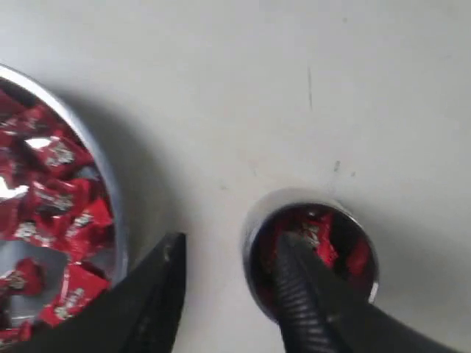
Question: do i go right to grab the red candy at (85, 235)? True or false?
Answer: False.

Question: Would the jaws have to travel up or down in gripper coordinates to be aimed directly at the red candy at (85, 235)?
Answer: Down.

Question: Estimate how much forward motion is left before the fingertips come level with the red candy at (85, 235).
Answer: 0.110 m.

